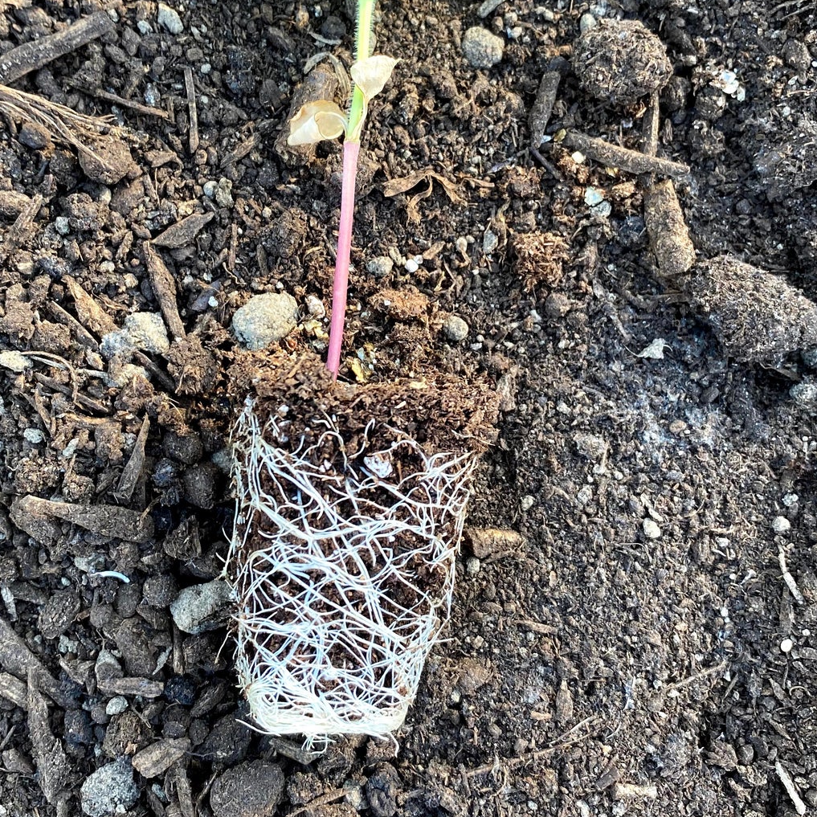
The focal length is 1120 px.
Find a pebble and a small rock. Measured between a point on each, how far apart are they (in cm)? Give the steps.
Pebble: at (620, 61), depth ~ 16.7 cm
Small rock: at (754, 310), depth ~ 16.4 cm
Gap across the image ~ 4.2 cm
Depth gap = 16.7 - 16.4 = 0.3 cm
Distance = sqrt(gap across the image**2 + depth gap**2) = sqrt(4.2**2 + 0.3**2) = 4.2 cm
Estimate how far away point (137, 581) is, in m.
0.160
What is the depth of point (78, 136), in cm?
16.4
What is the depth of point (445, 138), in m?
0.173
